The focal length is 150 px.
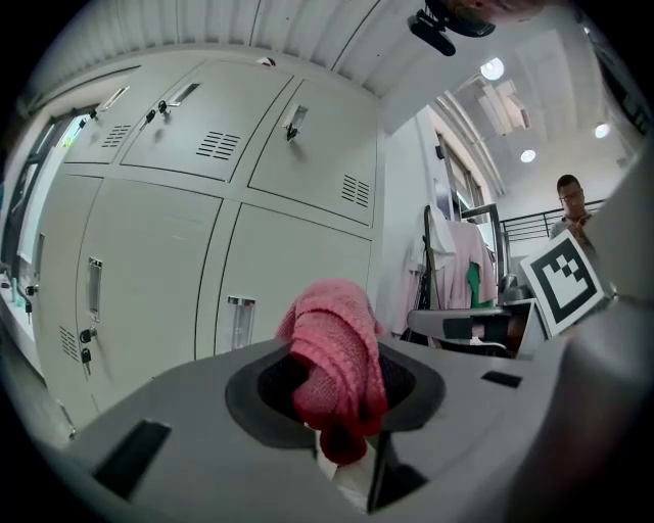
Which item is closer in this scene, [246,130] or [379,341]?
[379,341]

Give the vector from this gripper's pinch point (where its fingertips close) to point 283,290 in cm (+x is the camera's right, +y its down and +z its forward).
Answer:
(-8.3, -0.1, 13.7)

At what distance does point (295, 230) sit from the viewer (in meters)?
0.263

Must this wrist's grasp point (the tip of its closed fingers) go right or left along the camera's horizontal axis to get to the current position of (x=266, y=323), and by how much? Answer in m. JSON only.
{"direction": "left", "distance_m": 0.110}

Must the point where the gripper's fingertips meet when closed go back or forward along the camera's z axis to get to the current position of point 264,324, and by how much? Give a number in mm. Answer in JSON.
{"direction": "forward", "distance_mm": 119}

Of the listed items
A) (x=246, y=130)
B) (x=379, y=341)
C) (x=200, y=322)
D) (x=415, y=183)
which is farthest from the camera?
(x=415, y=183)

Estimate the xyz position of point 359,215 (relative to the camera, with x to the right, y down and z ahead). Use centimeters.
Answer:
(6.5, -9.6, 32.3)

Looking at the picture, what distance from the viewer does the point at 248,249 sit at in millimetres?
228

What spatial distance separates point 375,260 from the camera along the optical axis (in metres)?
0.331

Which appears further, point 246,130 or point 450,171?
point 450,171

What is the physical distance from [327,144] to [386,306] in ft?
2.947

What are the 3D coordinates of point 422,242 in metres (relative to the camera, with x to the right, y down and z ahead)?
(0.554, -0.099, 0.830)

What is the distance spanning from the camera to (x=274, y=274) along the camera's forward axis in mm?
243

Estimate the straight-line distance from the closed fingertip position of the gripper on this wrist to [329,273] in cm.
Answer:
17.6

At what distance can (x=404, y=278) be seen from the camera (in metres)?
0.947

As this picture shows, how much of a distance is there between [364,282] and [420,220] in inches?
32.35

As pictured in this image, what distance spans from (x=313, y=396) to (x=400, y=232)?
3.785 feet

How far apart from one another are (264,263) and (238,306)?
81 mm

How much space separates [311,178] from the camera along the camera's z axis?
282 mm

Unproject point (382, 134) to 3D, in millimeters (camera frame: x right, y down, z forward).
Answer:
(171, -399, 397)

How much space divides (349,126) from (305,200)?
28.2 cm

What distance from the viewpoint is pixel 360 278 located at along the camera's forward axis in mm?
310

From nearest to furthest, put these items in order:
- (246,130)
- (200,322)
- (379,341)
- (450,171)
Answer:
(379,341) < (200,322) < (246,130) < (450,171)

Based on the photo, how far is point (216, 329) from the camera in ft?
0.645

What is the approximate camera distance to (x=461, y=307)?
64.0 centimetres

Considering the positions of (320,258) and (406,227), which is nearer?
(320,258)

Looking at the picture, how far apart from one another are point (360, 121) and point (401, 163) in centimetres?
110.3
